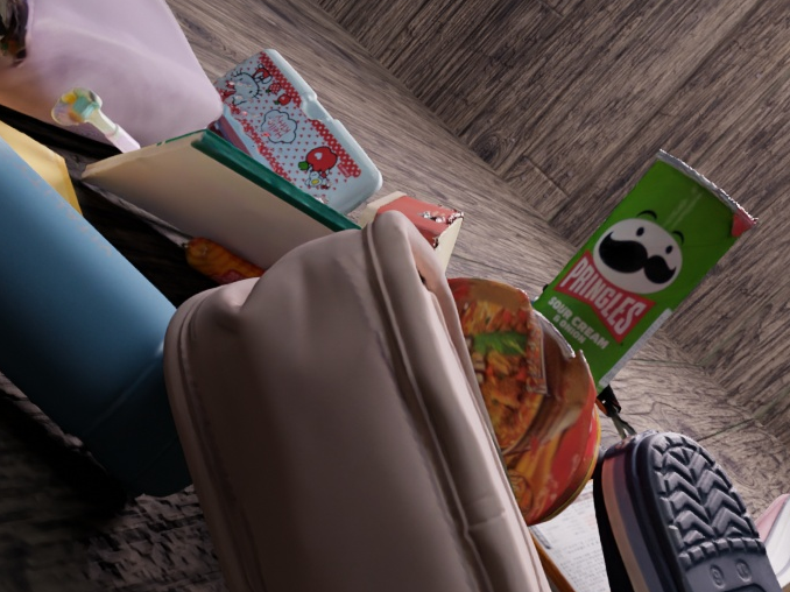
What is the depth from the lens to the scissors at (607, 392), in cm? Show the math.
Opposite edges: (539, 295), (629, 437)
Physical span parallel to the image plane ~ 13.5 cm
Span in the image = sqrt((629 - 539)**2 + (437 - 295)**2) = 168 px
Focal length ~ 1070 px
Distance = focal length * physical span / span in the image = 1070 * 13.5 / 168 = 86.0 cm
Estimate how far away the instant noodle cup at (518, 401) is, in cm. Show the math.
Opposite edges: (468, 277), (545, 521)
Physical span parallel to the image plane ~ 14.0 cm
Span in the image = sqrt((545 - 468)**2 + (521 - 277)**2) = 256 px
Distance = focal length * physical span / span in the image = 1070 * 14.0 / 256 = 58.5 cm
